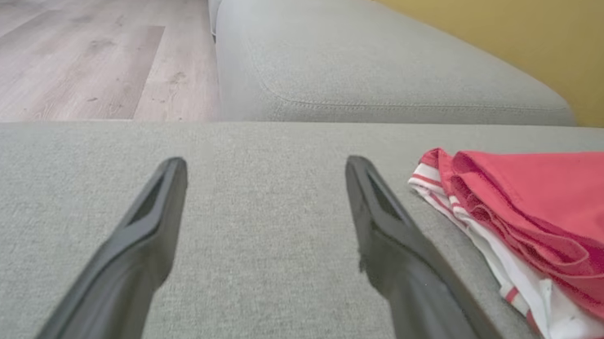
the red garment at x=599, y=237 range from camera (mm): 215
shallower of the surface at x=25, y=86 and the surface at x=341, y=80: surface at x=341, y=80
the surface at x=121, y=21 range from camera (mm): 2109
